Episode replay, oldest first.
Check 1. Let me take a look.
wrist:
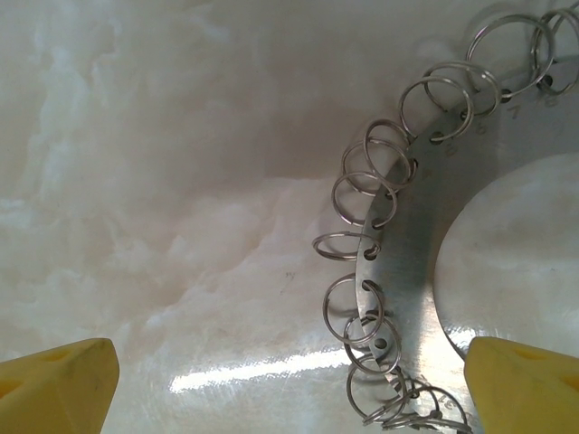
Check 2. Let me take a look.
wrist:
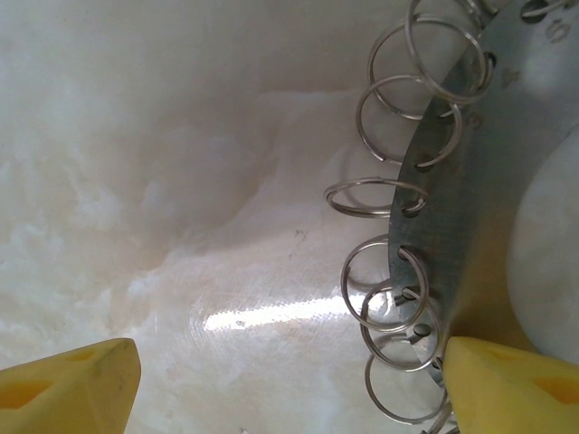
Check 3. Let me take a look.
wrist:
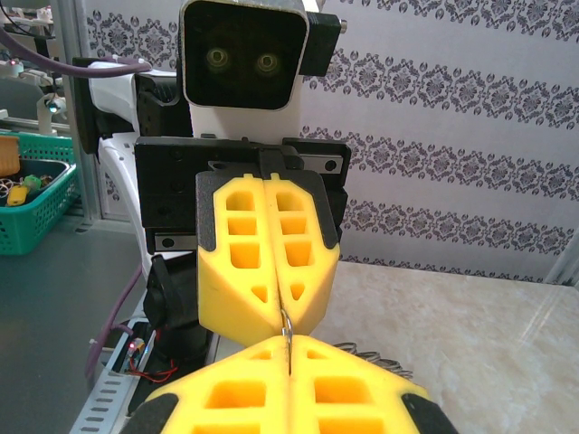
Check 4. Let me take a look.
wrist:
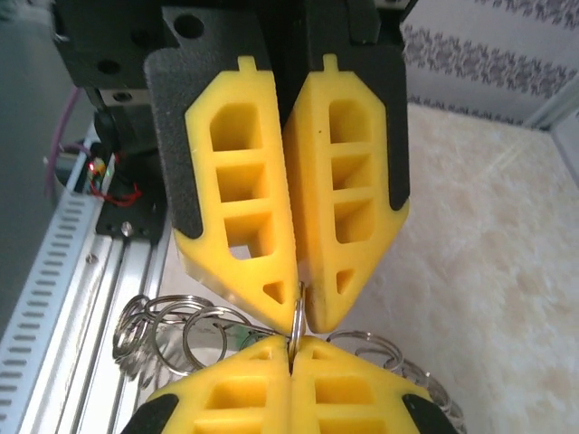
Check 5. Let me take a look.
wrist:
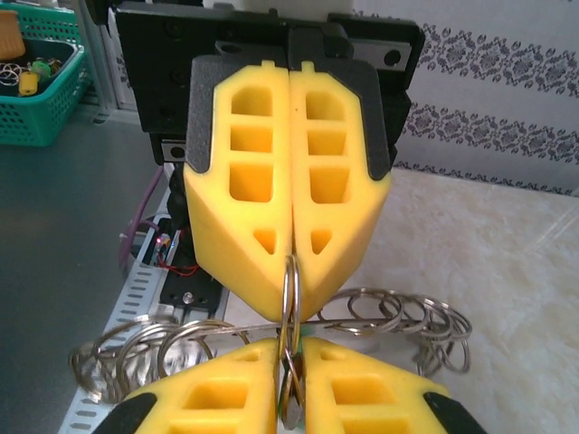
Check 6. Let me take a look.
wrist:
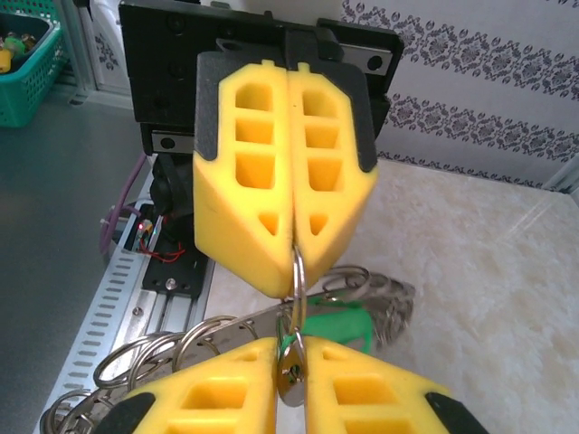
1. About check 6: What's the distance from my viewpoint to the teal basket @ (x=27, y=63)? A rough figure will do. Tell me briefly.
The teal basket @ (x=27, y=63) is at a depth of 502 mm.
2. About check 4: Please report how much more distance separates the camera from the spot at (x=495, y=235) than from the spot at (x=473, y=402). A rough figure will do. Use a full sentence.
Relative to the camera, the spot at (x=495, y=235) is deeper than the spot at (x=473, y=402) by 142 mm.
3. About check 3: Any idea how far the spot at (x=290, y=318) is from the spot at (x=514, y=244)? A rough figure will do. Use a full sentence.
The actual distance between the spot at (x=290, y=318) and the spot at (x=514, y=244) is close to 824 mm.
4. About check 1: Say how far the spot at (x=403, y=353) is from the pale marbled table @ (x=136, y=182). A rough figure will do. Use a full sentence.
The distance separating the spot at (x=403, y=353) and the pale marbled table @ (x=136, y=182) is roughly 125 mm.
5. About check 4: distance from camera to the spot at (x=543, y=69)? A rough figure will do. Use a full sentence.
As far as I can tell, the spot at (x=543, y=69) is 683 mm from the camera.
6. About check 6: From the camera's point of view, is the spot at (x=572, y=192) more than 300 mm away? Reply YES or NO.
YES
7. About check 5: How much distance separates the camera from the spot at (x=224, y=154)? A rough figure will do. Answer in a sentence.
The camera's distance to the spot at (x=224, y=154) comes out to 84 mm.
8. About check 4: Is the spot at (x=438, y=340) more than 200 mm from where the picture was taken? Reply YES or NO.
YES
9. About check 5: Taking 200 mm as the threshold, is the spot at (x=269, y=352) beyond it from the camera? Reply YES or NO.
NO
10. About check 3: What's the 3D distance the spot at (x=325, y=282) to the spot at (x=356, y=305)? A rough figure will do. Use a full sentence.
The estimated distance from the spot at (x=356, y=305) to the spot at (x=325, y=282) is 502 mm.
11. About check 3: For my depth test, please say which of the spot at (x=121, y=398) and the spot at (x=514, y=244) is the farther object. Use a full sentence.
Depth comparison of the spot at (x=121, y=398) and the spot at (x=514, y=244): the farther is the spot at (x=514, y=244).
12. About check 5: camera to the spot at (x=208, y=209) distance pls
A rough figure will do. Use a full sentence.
Seen from the camera, the spot at (x=208, y=209) lies at a depth of 79 mm.
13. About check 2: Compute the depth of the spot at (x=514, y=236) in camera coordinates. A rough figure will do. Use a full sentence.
The picture puts the spot at (x=514, y=236) at a depth of 85 mm.
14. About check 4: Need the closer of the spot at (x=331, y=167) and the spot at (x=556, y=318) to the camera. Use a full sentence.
In the comparison between the spot at (x=331, y=167) and the spot at (x=556, y=318), the closer to the camera is the spot at (x=331, y=167).
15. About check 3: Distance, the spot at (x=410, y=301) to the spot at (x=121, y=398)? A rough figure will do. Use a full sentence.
Measured in 3D, the distance from the spot at (x=410, y=301) to the spot at (x=121, y=398) is 466 mm.
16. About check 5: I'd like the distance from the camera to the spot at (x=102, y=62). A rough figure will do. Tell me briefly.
The spot at (x=102, y=62) sits 621 mm from the camera.
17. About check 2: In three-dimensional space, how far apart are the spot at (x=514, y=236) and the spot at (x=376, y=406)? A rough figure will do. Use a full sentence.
Measured point to point, the spot at (x=514, y=236) and the spot at (x=376, y=406) are 69 mm apart.
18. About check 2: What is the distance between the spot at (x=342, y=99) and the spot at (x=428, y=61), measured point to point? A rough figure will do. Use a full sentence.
From the spot at (x=342, y=99) to the spot at (x=428, y=61) it is 20 mm.
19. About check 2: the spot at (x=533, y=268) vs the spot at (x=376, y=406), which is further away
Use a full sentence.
Between the spot at (x=376, y=406) and the spot at (x=533, y=268), the one that lies farther from the camera is the spot at (x=376, y=406).
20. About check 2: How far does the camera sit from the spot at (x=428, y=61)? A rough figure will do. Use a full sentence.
The z-distance from the camera to the spot at (x=428, y=61) is 77 mm.
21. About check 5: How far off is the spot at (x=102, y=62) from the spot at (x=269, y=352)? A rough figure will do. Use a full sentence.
The spot at (x=269, y=352) and the spot at (x=102, y=62) sit about 702 mm from each other.
